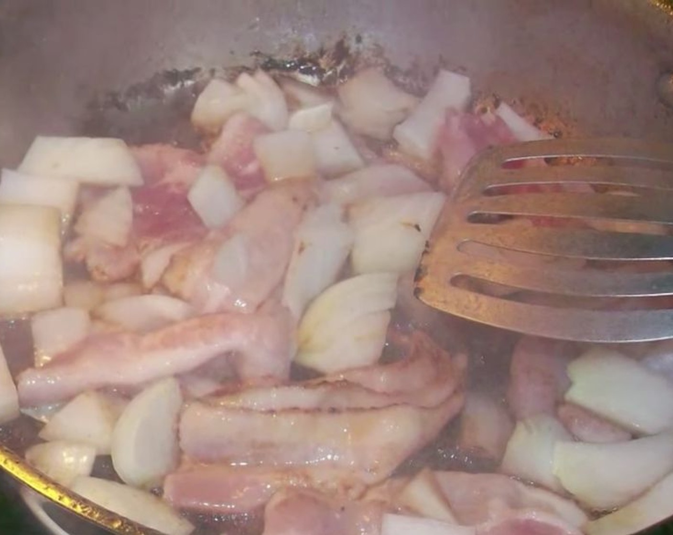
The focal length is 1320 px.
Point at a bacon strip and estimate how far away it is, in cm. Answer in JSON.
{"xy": [163, 356], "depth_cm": 32.6}
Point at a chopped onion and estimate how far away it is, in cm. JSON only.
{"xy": [82, 160], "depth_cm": 37.0}
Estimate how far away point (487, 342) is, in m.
0.34
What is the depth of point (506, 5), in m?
0.38
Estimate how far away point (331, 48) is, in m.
0.41
